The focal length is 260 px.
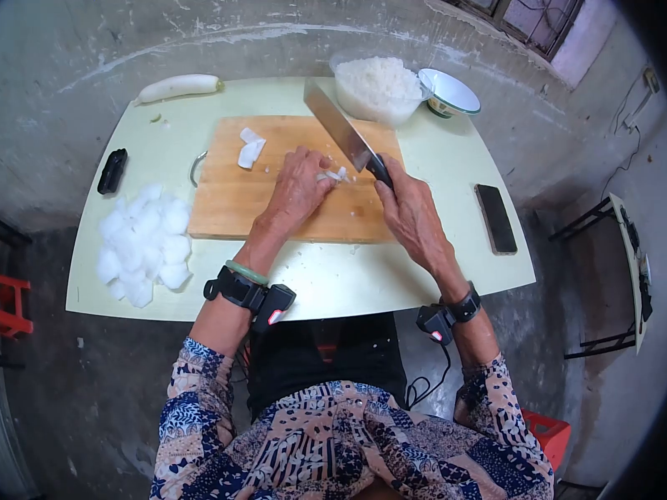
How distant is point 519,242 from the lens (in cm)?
48.2

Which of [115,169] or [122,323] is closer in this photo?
[115,169]

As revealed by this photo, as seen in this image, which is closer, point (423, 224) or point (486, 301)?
point (423, 224)

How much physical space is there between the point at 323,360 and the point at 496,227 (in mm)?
501

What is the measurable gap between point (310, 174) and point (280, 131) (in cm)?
17.6

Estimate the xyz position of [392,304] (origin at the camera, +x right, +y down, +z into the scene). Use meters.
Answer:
(0.094, 0.085, 0.393)

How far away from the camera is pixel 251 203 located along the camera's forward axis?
0.38 meters

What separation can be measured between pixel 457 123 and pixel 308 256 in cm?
57.5

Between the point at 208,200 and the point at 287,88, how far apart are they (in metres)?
0.36

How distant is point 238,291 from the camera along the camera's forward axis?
304 millimetres

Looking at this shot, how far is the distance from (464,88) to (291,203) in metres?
0.62

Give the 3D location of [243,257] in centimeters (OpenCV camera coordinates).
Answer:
(-11.5, 1.0, 31.6)

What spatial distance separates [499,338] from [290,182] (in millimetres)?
1503

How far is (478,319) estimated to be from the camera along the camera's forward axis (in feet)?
1.03

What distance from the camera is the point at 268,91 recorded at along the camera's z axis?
515 millimetres

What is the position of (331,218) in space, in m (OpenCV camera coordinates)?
(-0.003, -0.051, 0.408)

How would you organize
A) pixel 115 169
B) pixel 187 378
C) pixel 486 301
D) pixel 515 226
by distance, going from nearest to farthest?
pixel 187 378 < pixel 115 169 < pixel 515 226 < pixel 486 301

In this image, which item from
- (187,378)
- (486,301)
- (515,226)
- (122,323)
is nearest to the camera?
(187,378)

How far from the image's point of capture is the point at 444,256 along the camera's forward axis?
0.30 meters

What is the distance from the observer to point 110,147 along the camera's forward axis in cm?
38.2

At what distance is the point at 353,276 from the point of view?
39.8 cm

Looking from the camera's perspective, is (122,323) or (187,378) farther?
(122,323)

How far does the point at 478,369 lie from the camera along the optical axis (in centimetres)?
32.7
